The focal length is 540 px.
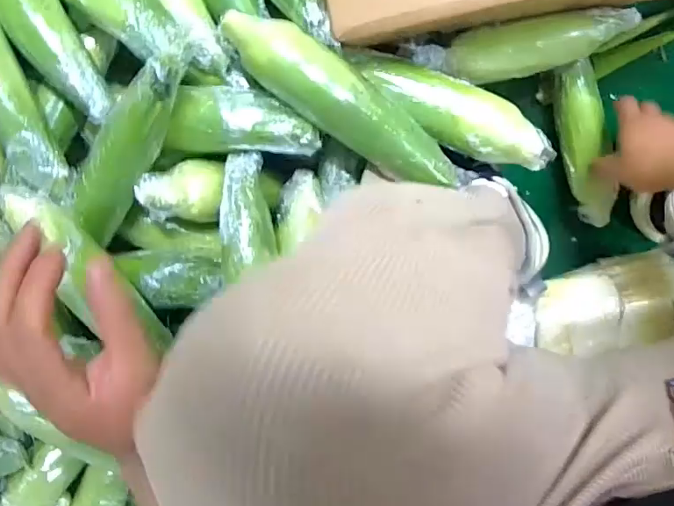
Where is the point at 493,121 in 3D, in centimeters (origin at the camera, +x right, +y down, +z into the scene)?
(13.8, -11.7, 45.4)

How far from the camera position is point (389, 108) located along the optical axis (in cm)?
43.4

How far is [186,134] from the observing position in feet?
1.444

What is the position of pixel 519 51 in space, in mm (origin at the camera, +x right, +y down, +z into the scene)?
(172, -196, 475)

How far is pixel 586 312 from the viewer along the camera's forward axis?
0.499 meters

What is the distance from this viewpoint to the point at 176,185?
437 mm

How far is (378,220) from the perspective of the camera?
0.312m

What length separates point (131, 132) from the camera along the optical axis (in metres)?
0.401

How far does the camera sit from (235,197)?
1.451 ft

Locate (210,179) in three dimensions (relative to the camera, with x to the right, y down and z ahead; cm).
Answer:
(-11.0, -5.7, 45.0)

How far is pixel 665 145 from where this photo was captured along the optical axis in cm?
37.8

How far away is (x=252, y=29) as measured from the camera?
0.417m
